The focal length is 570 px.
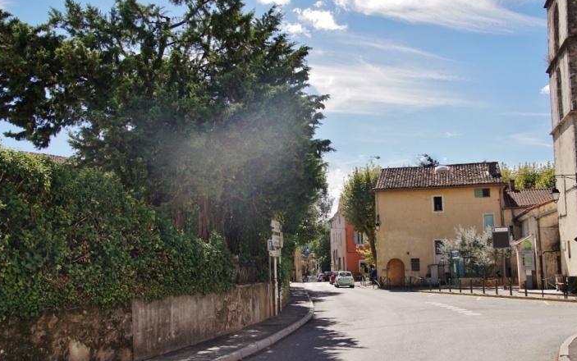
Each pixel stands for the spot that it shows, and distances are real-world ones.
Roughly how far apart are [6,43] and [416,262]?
39714 millimetres

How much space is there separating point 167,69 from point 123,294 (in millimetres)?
6294

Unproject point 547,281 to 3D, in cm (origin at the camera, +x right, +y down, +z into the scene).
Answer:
(1508, 586, 3302)

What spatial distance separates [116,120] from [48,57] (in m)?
2.36

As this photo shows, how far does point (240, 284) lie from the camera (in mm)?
16583

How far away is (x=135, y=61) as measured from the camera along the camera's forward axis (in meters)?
14.0

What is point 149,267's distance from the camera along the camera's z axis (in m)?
10.9

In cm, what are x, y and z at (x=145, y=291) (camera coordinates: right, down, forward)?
(-268, 209, 1070)

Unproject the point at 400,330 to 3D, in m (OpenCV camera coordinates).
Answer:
(2.98, 4.00, 15.15)

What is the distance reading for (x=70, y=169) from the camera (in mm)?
9208

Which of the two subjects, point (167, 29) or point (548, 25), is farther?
point (548, 25)

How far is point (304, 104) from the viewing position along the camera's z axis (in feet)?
54.2

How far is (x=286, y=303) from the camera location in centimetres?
2638

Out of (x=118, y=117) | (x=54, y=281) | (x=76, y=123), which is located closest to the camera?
(x=54, y=281)

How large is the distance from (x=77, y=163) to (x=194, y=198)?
3246mm

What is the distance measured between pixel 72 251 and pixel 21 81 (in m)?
6.61

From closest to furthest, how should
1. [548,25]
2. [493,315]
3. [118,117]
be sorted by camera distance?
[118,117]
[493,315]
[548,25]

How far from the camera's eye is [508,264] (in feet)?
144

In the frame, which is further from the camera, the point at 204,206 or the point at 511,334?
the point at 204,206

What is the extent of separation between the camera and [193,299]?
42.0 ft

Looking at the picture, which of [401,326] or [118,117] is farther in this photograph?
[401,326]

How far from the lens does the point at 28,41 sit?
13871 mm

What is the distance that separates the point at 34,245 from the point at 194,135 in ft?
18.5
